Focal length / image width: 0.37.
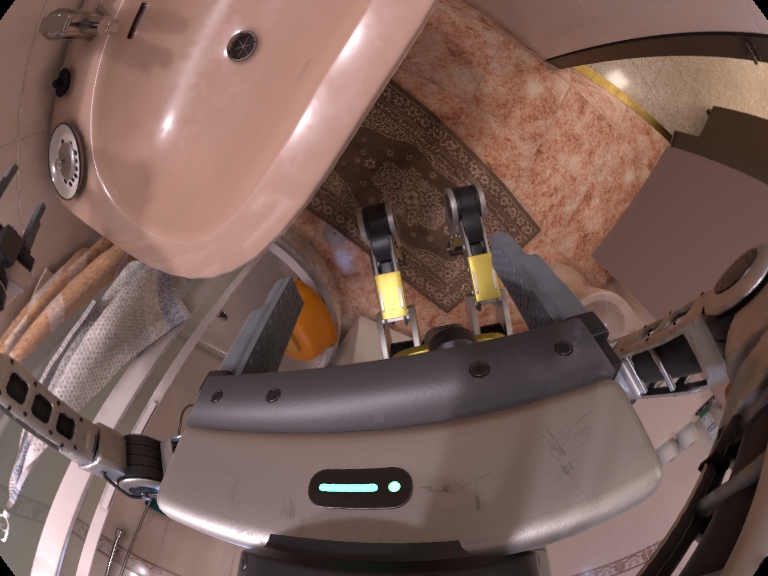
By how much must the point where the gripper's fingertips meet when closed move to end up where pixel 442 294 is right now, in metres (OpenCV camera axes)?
(0.272, 0.040, 1.159)

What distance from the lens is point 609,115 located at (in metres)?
0.795

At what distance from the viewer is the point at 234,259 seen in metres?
0.324

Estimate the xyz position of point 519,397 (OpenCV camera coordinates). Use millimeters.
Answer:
(27, 22, 48)

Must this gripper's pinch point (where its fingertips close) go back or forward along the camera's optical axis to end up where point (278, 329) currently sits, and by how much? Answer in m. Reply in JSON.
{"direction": "back", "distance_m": 0.023}

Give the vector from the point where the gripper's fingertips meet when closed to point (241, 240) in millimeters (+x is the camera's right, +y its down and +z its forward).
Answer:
(-177, -48, 157)

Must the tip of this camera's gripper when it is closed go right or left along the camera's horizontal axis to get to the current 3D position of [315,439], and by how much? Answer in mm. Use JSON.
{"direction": "left", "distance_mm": 18}

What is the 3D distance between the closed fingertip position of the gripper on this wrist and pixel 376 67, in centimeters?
20.6

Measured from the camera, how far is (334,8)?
0.741 ft

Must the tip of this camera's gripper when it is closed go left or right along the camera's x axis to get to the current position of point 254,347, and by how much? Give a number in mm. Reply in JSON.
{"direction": "left", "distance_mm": 57}

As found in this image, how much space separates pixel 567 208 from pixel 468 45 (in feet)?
2.663

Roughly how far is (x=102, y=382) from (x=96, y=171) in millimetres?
365

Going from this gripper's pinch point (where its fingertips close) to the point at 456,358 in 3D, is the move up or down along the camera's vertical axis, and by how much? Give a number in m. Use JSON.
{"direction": "down", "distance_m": 0.026}

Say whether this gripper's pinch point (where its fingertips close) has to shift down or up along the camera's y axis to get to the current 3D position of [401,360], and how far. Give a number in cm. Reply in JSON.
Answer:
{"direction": "down", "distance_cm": 2.7}

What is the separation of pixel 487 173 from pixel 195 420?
1.152 meters

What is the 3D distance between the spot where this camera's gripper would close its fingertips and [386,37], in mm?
229

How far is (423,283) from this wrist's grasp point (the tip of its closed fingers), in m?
1.141

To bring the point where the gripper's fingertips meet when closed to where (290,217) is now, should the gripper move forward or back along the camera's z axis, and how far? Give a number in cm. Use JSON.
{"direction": "forward", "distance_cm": 14.3}

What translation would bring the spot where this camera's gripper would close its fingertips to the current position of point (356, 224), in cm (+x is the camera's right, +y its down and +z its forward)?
(-11.7, -25.1, 98.2)

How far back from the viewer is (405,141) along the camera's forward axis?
95.1cm
